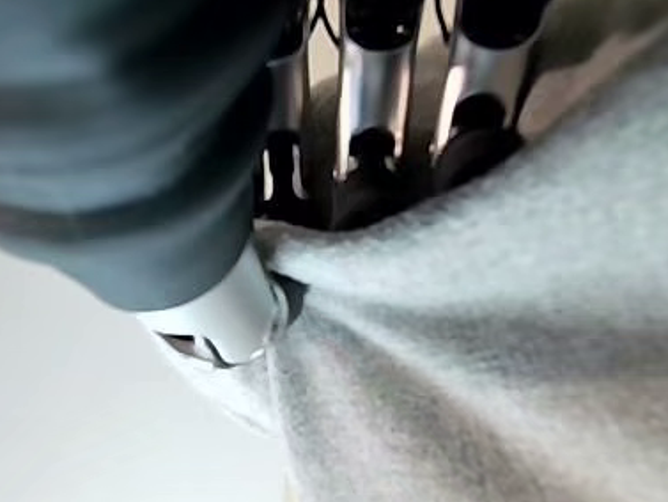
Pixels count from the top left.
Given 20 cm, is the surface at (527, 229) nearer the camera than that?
Yes.
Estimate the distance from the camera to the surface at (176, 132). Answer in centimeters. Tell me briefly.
About 6.1 cm.
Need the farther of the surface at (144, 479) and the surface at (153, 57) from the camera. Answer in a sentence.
That's the surface at (144, 479).
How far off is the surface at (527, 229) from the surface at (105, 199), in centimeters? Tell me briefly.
Just about 6.7 cm.
